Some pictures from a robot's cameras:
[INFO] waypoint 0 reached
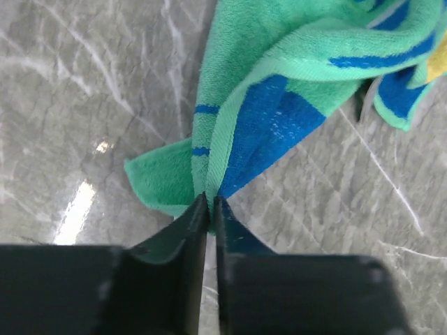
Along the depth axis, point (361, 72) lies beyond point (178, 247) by 0.056 m.
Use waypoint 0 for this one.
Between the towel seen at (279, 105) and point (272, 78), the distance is 0.017 m.
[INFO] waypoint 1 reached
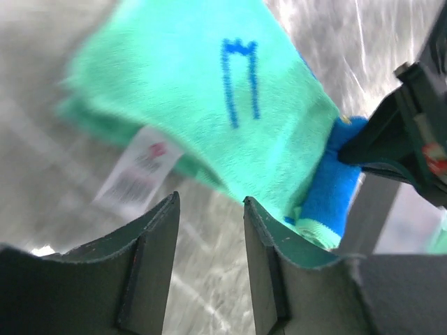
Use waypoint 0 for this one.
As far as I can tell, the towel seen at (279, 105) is 0.156 m from the camera.
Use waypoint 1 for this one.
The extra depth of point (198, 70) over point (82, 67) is 0.038 m.
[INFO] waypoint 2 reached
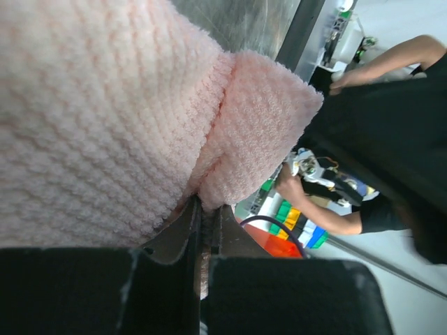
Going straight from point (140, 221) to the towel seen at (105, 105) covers 0.053 m.
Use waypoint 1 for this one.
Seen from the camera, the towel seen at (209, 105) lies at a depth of 0.179 m.
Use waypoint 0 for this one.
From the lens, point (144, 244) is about 0.082 m away.
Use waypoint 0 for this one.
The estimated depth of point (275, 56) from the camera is 0.135 m.
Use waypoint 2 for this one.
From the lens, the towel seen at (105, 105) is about 0.072 m away.
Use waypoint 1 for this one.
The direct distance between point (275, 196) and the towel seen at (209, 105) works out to 0.095 m.
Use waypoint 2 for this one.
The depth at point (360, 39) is 0.932 m.
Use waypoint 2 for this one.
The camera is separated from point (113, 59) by 0.068 m.
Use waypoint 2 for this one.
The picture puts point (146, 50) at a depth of 0.075 m.
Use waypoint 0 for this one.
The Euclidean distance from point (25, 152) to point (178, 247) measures 0.115 m.
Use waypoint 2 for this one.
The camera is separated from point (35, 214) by 0.068 m.
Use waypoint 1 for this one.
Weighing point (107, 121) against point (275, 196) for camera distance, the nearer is point (107, 121).
